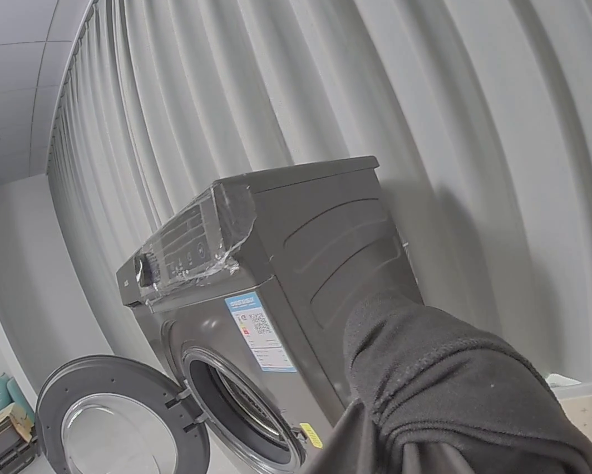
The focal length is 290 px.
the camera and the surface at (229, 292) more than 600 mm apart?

no

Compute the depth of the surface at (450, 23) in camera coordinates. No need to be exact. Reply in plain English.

It's roughly 573 mm from the lens.

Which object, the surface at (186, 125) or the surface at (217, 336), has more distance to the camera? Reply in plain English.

The surface at (186, 125) is the more distant one.

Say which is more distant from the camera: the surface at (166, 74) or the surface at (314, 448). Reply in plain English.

That's the surface at (166, 74).

